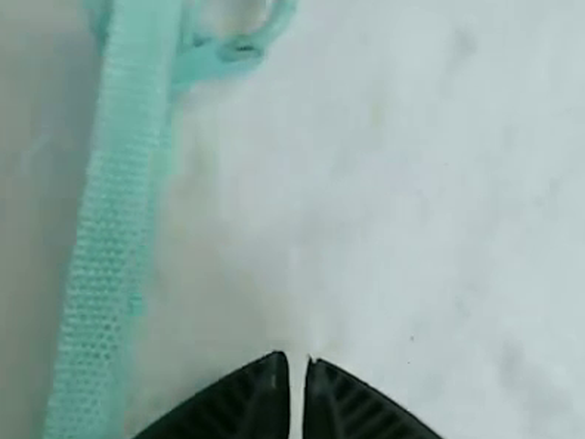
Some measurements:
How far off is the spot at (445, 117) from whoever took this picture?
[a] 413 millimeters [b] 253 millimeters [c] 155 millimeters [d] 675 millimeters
[c] 155 millimeters
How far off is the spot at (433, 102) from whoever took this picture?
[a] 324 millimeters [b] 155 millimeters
[b] 155 millimeters
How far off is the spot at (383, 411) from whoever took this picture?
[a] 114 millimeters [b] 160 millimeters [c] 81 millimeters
[a] 114 millimeters
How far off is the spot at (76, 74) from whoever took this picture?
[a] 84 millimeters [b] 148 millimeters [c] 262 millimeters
[b] 148 millimeters
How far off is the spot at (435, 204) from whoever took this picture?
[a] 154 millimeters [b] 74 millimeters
[a] 154 millimeters
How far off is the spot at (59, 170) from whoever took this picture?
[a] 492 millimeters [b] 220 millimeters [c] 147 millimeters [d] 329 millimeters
[c] 147 millimeters
